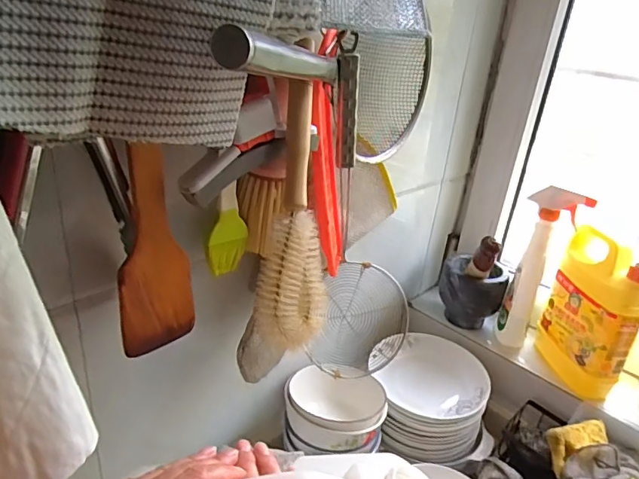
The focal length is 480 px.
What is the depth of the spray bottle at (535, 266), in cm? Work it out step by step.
Edge pixels: (573, 191), (496, 339)
Physical size parallel to the image plane ≈ 25.5 cm
Size in pixels = √((573 - 496)² + (339 - 191)²) = 167 px
Depth = focal length × physical size / size in pixels = 480 × 25.5 / 167 = 73.3 cm
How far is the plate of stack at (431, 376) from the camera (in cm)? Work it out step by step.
Edge pixels: (373, 376), (489, 376)
Physical size parallel to the image plane ≈ 17.6 cm
Size in pixels = 489 - 373 = 116 px
Depth = focal length × physical size / size in pixels = 480 × 17.6 / 116 = 72.8 cm
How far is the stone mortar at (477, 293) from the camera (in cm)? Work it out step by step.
Edge pixels: (468, 254), (468, 329)
Physical size parallel to the image plane ≈ 12.7 cm
Size in pixels = 329 - 254 = 75 px
Depth = focal length × physical size / size in pixels = 480 × 12.7 / 75 = 81.3 cm
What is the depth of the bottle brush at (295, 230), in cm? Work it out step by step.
Edge pixels: (291, 79), (289, 349)
Physical size parallel to the image plane ≈ 23.0 cm
Size in pixels = √((291 - 289)² + (349 - 79)²) = 270 px
Depth = focal length × physical size / size in pixels = 480 × 23.0 / 270 = 40.9 cm
